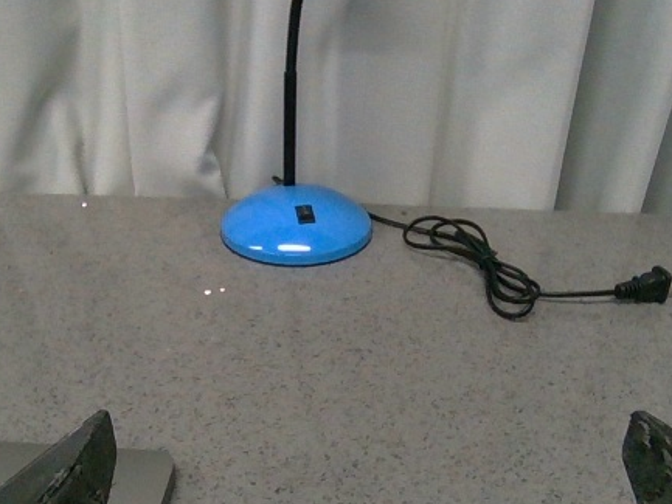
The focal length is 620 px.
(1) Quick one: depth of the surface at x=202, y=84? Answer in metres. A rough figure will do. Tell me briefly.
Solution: The estimated depth of the surface at x=202, y=84 from the camera is 0.59 metres.
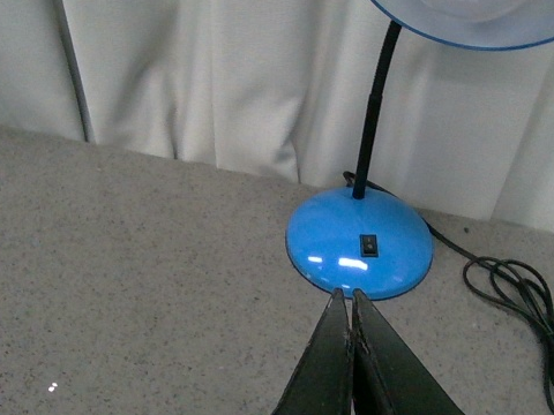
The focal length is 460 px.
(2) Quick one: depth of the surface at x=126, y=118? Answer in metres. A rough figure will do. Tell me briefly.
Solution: The estimated depth of the surface at x=126, y=118 from the camera is 0.54 metres.
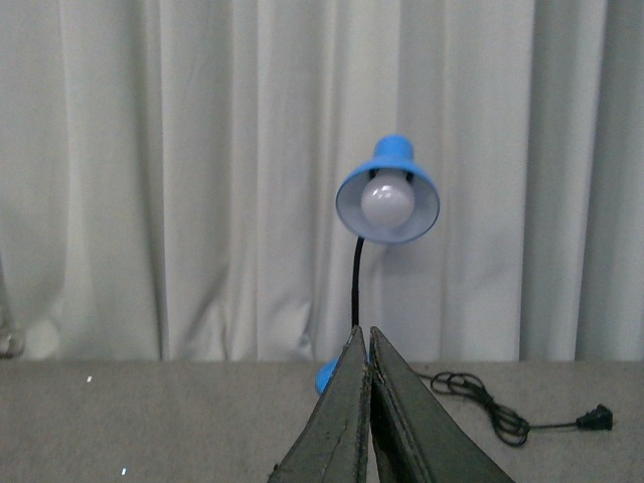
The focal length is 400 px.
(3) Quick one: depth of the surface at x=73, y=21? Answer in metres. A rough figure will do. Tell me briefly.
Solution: The estimated depth of the surface at x=73, y=21 from the camera is 0.59 metres.
